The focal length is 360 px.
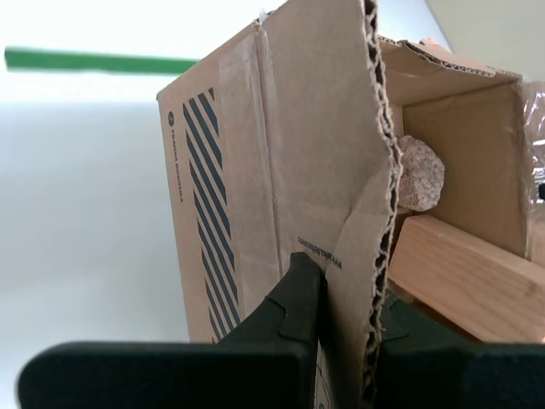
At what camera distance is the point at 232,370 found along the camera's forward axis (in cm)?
3.4

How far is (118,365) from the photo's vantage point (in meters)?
0.034

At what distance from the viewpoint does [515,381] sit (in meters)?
0.034

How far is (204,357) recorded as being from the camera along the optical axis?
3.4cm

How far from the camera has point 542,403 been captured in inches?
1.36

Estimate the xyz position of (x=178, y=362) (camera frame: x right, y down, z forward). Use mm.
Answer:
(-9, 15, 34)

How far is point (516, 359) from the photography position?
33mm

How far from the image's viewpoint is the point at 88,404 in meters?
0.036

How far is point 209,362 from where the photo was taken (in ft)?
0.111

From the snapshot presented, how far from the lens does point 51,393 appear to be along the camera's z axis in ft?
0.118
